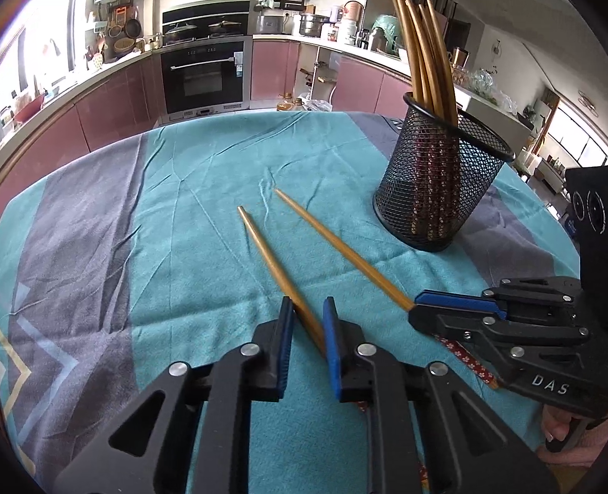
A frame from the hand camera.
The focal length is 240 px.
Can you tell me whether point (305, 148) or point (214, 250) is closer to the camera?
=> The nearer one is point (214, 250).
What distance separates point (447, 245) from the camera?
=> 17.3 centimetres from the camera.
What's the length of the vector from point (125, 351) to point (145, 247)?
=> My estimate is 7.4 centimetres.
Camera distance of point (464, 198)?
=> Somewhere near 13.0 centimetres.
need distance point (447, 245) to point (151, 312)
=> approx 22.3 centimetres
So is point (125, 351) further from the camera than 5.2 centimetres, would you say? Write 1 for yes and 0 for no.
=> 1
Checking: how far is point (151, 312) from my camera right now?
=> Depth: 11.4 centimetres.
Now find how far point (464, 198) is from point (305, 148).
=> Close to 16.6 centimetres.
